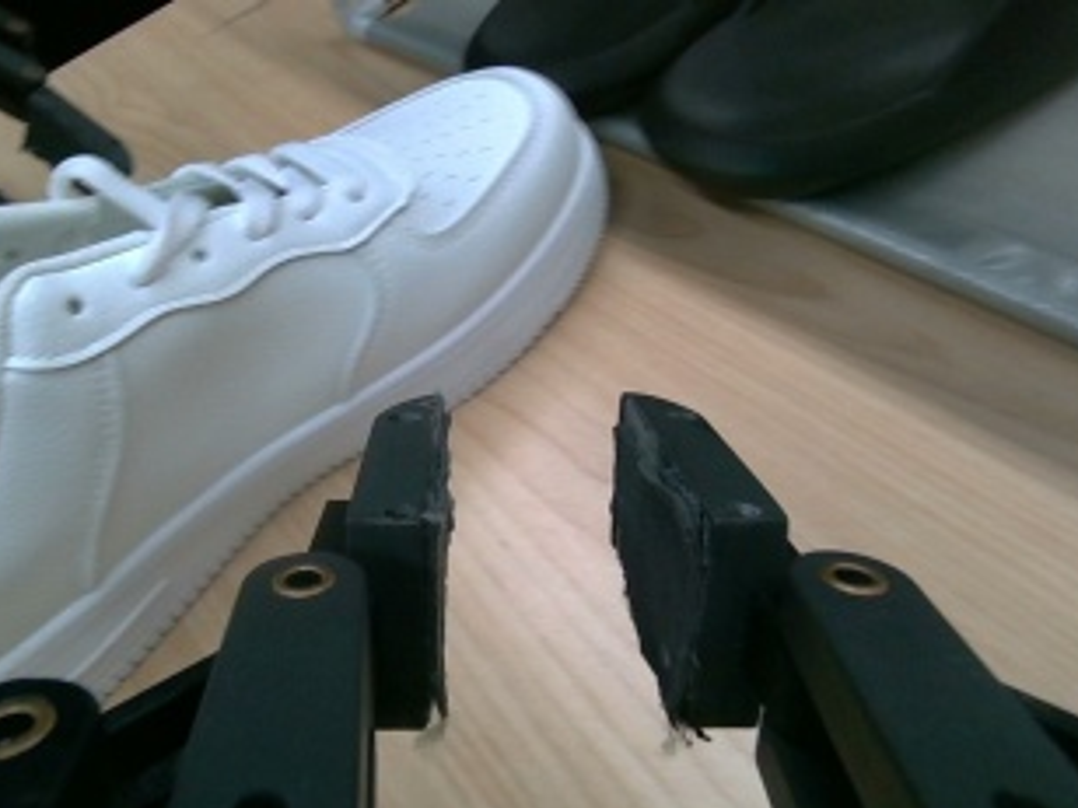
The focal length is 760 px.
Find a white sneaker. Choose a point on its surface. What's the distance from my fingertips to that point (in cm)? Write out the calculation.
Where the fingertips would meet: at (530, 477), depth ≈ 11.2 cm
White sneaker: at (166, 337), depth ≈ 17.4 cm
Ahead = object depth - fingertip depth = 17.4 - 11.2 = 6.2 cm
Right of the fingertips ≈ -7.8 cm
Down from the fingertips ≈ -2.7 cm
Total distance = √(ahead² + right² + down²) = √(6.2² + (-7.8)² + (-2.7)²) = 10.3 cm
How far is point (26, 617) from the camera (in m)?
0.181
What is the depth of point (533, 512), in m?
0.218
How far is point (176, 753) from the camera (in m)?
0.068
